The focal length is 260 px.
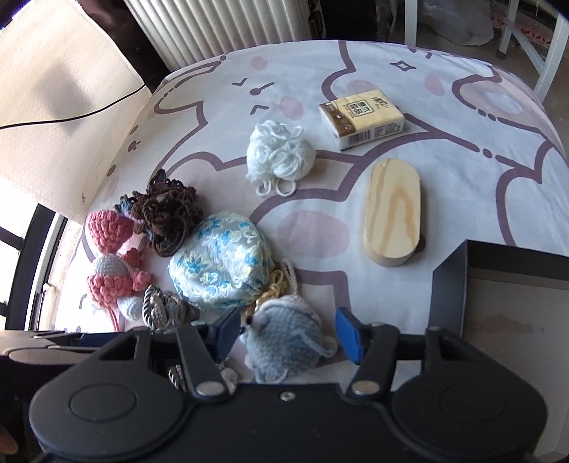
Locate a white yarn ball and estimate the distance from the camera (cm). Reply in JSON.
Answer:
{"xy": [280, 156], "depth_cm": 22.2}

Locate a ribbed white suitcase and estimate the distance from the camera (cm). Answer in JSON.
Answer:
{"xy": [221, 25], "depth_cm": 36.3}

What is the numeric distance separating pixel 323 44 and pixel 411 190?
29.7cm

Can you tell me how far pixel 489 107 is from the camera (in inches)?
9.43

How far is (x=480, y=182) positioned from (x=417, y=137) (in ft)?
0.271

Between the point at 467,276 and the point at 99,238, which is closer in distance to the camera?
the point at 467,276

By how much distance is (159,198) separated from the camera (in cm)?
22.1

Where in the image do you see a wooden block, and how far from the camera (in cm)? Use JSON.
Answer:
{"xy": [395, 210], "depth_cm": 19.6}

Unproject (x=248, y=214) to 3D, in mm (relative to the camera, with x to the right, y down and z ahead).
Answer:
(-39, -31, 250)

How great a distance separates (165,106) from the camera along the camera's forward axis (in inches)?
15.14

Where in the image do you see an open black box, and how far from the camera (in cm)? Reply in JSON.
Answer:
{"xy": [448, 285], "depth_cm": 15.0}

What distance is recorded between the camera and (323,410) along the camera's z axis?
5.0 centimetres

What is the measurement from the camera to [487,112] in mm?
238

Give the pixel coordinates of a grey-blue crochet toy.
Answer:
(284, 343)

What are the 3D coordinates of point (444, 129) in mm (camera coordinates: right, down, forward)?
(173, -131, 239)

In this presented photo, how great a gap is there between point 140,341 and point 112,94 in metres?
0.514

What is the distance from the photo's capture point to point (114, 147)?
40.0 centimetres

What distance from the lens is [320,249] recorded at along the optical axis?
22.2 centimetres

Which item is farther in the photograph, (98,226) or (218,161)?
(218,161)

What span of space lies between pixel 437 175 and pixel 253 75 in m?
0.303

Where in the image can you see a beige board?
(53, 89)

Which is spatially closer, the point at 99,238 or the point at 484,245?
the point at 484,245

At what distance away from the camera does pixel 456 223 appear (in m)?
0.202
